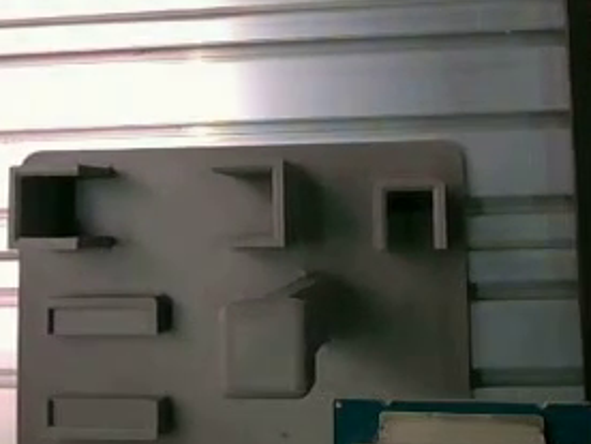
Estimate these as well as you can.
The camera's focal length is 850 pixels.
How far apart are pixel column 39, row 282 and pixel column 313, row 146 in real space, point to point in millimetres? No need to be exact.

They're about 148 mm apart.

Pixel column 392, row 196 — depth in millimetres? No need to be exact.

Looks like 373 mm.

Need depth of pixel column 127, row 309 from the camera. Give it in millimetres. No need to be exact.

Somewhere near 411 mm.

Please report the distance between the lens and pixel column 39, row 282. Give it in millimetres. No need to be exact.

It's roughly 421 mm from the lens.

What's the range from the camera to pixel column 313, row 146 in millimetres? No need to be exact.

404 mm from the camera.

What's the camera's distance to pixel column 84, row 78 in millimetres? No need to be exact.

Its depth is about 429 mm.

